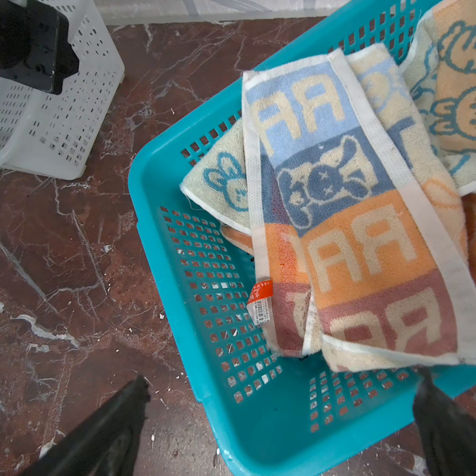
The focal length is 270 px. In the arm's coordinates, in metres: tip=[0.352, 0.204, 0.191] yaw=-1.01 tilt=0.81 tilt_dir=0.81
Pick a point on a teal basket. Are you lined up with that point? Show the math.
Teal basket: pixel (275, 432)
Spot straight below the gripper: (319, 353)
Error right in the picture ≈ -0.023 m
Error up in the picture ≈ -0.041 m
Picture right, in the arm's axes = (cos(yaw), sin(yaw)) = (cos(-1.01), sin(-1.01)) = (0.532, -0.847)
Picture up, in the arm's axes = (-sin(yaw), cos(yaw)) = (0.847, 0.532)
Move = error right * picture right + error up * picture up = -0.023 * (0.532, -0.847) + (-0.041) * (0.847, 0.532) = (-0.047, -0.002) m
Goal = tip + move = (0.352, 0.204) + (-0.047, -0.002) = (0.305, 0.202) m
Length of the move = sqrt((-0.047)^2 + (-0.002)^2) = 0.047 m
Lined up (within 0.02 m)? 0.047 >= 0.02, so no
